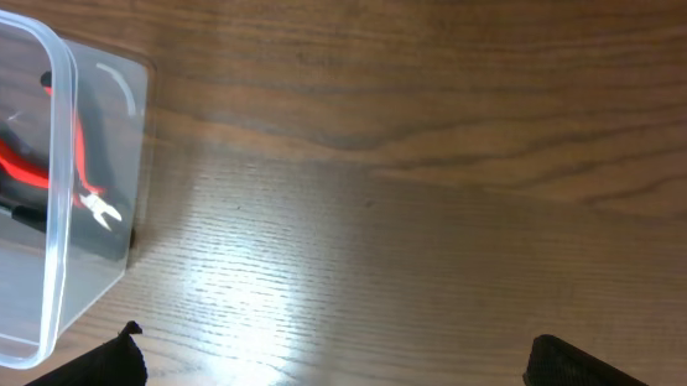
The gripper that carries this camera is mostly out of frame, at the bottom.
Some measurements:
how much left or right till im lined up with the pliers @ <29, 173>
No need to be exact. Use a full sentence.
Relative to the jaws, the side-to-side position of the pliers @ <29, 173> is 22 cm to the left.
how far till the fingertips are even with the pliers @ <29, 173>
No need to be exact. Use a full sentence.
Projected onto the approach axis, the distance from the fingertips to the pliers @ <29, 173> comes to 20 cm.
